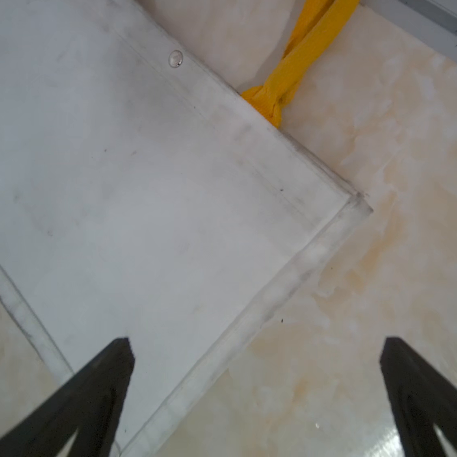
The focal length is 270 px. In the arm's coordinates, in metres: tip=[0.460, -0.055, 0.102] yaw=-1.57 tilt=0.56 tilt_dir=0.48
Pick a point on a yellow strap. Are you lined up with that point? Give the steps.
Yellow strap: at (310, 41)
Going straight down, the gripper lands at: (288, 300)
Gap right in the picture ~ 0.012 m
Gap up in the picture ~ 0.141 m
Picture right, in the arm's axes = (cos(yaw), sin(yaw)) = (cos(-1.57), sin(-1.57)) = (0.001, -1.000)
Picture up, in the arm's axes = (-sin(yaw), cos(yaw)) = (1.000, 0.001)
Move = gap right * picture right + gap up * picture up = 0.012 * (0.001, -1.000) + 0.141 * (1.000, 0.001) = (0.141, -0.012) m
Goal = tip + move = (0.460, -0.055) + (0.141, -0.012) = (0.601, -0.067) m
Length of the move = sqrt(0.141**2 + (-0.012)**2) = 0.142 m
Lined up (within 0.02 m)? 0.142 >= 0.02, so no
